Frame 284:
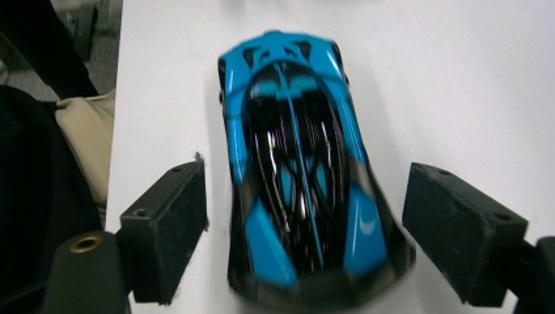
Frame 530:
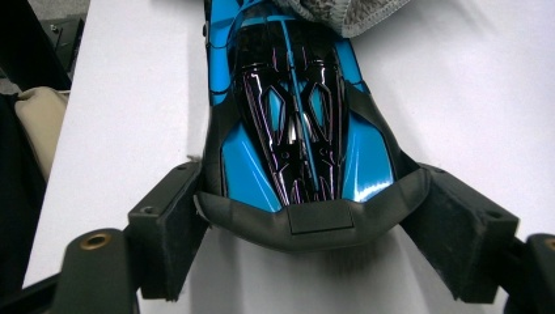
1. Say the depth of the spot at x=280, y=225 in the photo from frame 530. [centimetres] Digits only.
6.7
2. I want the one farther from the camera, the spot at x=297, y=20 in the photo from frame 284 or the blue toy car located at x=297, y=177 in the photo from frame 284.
spot at x=297, y=20 in the photo from frame 284
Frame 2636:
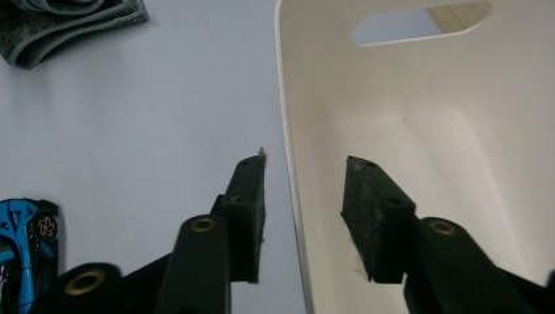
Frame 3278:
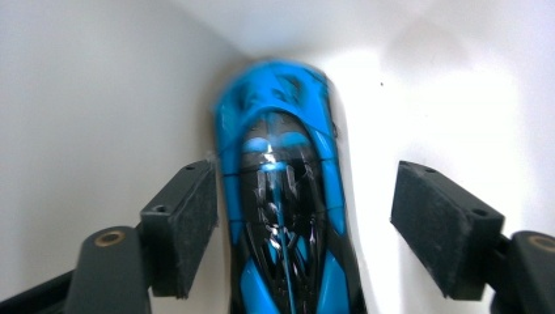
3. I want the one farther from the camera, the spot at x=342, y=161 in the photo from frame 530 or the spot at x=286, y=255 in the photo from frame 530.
spot at x=286, y=255 in the photo from frame 530
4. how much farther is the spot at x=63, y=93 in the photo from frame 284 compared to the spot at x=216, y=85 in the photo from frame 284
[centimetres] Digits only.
25.6
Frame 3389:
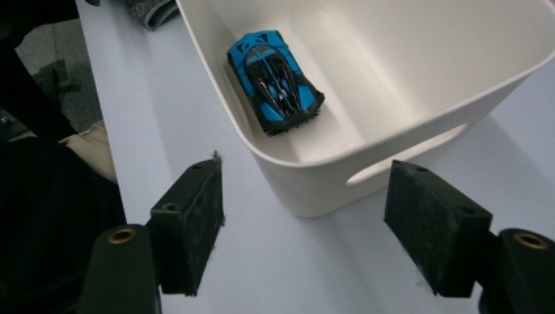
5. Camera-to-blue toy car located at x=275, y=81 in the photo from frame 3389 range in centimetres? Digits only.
28.8
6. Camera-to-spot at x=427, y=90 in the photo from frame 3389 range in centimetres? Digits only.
27.3
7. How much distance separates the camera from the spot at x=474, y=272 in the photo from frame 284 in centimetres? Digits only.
6.2
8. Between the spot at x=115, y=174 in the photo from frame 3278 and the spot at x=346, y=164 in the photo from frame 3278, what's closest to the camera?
spot at x=346, y=164 in the photo from frame 3278
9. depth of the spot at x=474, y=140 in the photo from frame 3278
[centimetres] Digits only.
16.3
